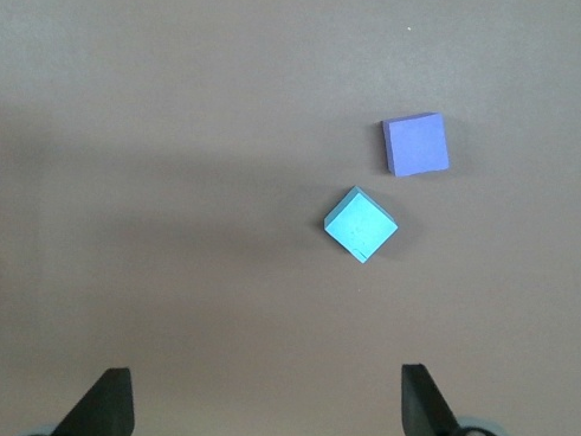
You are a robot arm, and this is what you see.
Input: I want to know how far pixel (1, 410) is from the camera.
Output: Approx. 26.8 inches.
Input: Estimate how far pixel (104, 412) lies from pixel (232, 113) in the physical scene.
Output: Approx. 18.5 inches.
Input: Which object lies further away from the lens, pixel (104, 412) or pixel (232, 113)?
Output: Pixel (232, 113).
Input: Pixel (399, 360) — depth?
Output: Approx. 24.1 inches.
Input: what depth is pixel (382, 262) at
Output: Approx. 23.1 inches.
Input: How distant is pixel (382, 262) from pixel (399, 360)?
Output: Approx. 5.5 inches.
